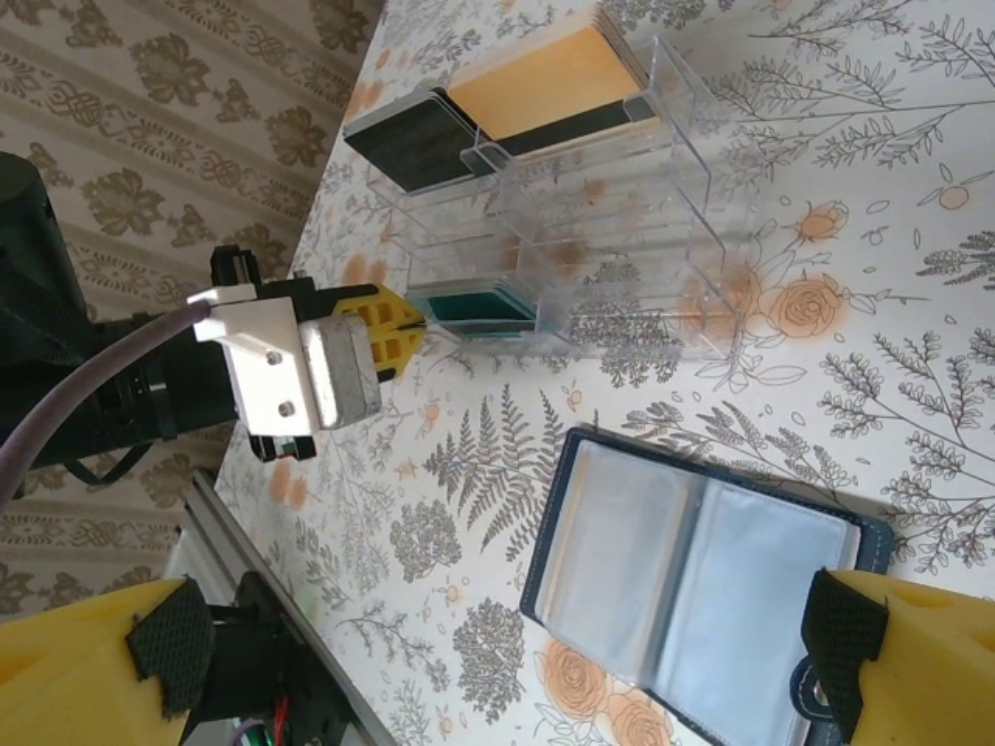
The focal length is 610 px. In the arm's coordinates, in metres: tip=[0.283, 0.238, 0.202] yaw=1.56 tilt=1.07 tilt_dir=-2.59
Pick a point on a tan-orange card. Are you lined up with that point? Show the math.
Tan-orange card: at (544, 75)
Going straight down, the gripper lands at: (868, 607)
Offset right in the image ≈ -0.041 m
Offset up in the image ≈ 0.202 m
Image right, in the arm's axes = (cos(yaw), sin(yaw)) = (cos(1.56), sin(1.56)) = (0.011, 1.000)
Image up, in the arm's axes = (-sin(yaw), cos(yaw)) = (-1.000, 0.011)
Move = offset right · image right + offset up · image up = -0.041 · (0.011, 1.000) + 0.202 · (-1.000, 0.011) = (-0.202, -0.039) m
Target = tip + move = (0.283, 0.238) + (-0.202, -0.039) = (0.081, 0.199) m
Length of the move = √((-0.202)² + (-0.039)²) = 0.206 m
Lined up (within 0.02 m)? 0.206 ≥ 0.02, so no
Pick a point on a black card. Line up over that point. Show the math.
Black card: at (408, 139)
Going straight down, the gripper lands at: (868, 607)
Offset right in the image ≈ -0.137 m
Offset up in the image ≈ 0.235 m
Image right, in the arm's axes = (cos(yaw), sin(yaw)) = (cos(1.56), sin(1.56)) = (0.011, 1.000)
Image up, in the arm's axes = (-sin(yaw), cos(yaw)) = (-1.000, 0.011)
Move = offset right · image right + offset up · image up = -0.137 · (0.011, 1.000) + 0.235 · (-1.000, 0.011) = (-0.237, -0.134) m
Target = tip + move = (0.283, 0.238) + (-0.237, -0.134) = (0.046, 0.104) m
Length of the move = √((-0.237)² + (-0.134)²) = 0.272 m
Lined up already (within 0.02 m)? 0.272 ≥ 0.02, so no
